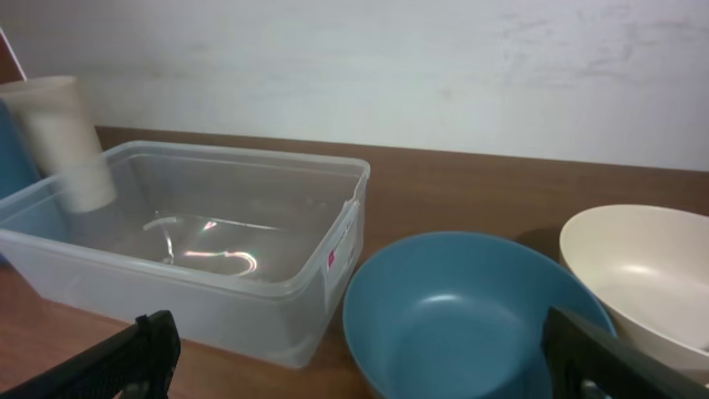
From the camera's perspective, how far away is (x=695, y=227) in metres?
0.31

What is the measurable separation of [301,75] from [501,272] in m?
0.48

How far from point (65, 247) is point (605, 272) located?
1.511 ft

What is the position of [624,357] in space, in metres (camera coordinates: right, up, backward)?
(0.052, -0.030, -0.068)

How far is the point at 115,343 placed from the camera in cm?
7.4

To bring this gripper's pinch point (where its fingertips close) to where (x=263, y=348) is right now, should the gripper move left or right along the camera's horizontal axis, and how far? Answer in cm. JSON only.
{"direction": "left", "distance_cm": 6.6}

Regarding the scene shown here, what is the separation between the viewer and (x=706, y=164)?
0.51m

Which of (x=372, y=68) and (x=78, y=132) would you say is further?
(x=372, y=68)

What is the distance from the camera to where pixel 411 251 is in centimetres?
30.0

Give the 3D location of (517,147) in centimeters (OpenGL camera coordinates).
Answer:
(26.8, 8.1, -57.5)

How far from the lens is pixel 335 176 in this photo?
367 millimetres

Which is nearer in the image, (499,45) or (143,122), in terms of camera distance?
(499,45)

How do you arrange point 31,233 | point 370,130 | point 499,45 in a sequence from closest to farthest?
1. point 31,233
2. point 499,45
3. point 370,130

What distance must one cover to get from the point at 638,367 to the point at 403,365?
226mm

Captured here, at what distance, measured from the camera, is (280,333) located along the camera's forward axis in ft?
0.81

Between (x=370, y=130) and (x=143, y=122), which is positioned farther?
(x=143, y=122)

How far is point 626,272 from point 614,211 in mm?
63

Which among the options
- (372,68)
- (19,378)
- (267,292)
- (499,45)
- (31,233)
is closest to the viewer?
(267,292)

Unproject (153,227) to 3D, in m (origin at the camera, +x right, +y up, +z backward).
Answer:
(-0.251, -0.038, -0.453)

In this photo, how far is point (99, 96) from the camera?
2.604 feet

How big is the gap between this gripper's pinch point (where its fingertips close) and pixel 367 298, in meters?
0.18

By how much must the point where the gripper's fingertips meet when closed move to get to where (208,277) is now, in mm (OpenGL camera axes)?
(-93, -17, -139)

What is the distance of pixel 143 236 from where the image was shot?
0.44 m

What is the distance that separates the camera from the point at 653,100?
1.601 ft

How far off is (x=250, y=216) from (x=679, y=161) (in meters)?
0.61

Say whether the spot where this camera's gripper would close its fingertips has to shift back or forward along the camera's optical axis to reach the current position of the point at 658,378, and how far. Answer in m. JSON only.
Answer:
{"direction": "back", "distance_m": 0.034}

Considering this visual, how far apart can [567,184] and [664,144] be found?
0.517 ft
